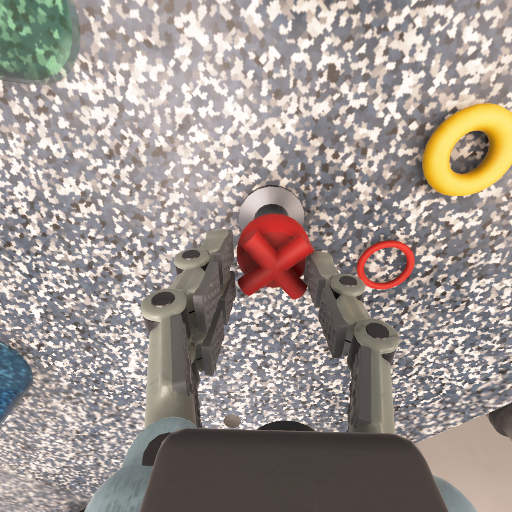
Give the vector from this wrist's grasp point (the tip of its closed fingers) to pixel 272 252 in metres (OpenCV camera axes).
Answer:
(0.001, -0.011, -0.005)

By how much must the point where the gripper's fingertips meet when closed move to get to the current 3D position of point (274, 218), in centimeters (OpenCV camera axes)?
(0.3, -3.0, 0.5)

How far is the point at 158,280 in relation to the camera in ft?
0.82

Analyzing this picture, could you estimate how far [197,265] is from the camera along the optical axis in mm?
112

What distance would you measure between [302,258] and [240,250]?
35 mm

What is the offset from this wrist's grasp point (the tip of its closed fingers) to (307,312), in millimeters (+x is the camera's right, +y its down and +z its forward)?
(43, 46, 117)

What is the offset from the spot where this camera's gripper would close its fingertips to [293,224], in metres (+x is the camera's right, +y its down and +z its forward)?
(0.013, -0.027, 0.004)

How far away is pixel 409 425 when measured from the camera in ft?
1.11

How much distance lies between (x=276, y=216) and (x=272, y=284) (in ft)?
0.13

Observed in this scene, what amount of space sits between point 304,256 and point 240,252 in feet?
0.12

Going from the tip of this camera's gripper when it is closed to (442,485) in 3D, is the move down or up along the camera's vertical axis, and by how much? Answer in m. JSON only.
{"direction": "down", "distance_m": 0.030}

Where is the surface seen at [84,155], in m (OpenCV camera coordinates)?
(-0.127, -0.075, 0.201)

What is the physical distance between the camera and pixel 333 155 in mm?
196

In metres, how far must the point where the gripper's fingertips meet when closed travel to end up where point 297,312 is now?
0.13

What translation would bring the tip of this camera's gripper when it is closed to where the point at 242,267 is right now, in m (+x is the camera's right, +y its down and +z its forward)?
(-0.015, -0.003, 0.011)

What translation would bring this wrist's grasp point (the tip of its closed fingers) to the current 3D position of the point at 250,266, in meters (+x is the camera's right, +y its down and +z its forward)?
(-0.011, -0.003, 0.009)

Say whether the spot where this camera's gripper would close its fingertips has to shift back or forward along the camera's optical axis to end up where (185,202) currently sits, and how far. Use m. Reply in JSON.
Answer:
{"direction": "forward", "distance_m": 0.070}

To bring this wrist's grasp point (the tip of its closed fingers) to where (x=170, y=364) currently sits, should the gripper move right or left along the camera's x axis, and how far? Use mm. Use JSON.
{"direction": "left", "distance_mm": 30}

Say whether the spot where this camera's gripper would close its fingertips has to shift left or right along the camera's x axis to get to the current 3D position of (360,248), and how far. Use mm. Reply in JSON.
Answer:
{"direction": "right", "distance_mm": 81}

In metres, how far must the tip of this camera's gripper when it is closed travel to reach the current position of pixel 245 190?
0.09
